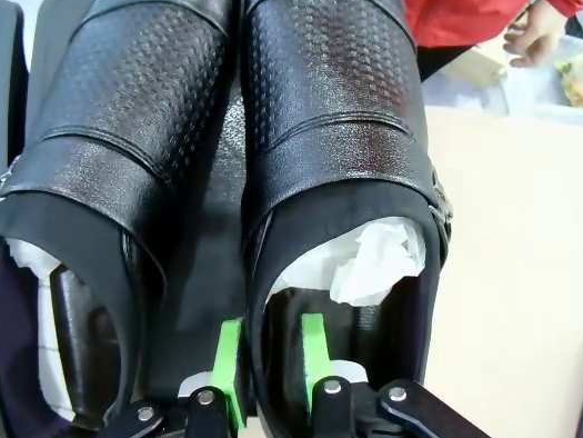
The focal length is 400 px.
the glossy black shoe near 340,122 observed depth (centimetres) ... 13.2
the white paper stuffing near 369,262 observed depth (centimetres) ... 13.7
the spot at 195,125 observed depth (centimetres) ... 15.4
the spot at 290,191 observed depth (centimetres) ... 12.3
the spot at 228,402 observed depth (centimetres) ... 10.1
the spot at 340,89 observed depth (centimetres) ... 13.8
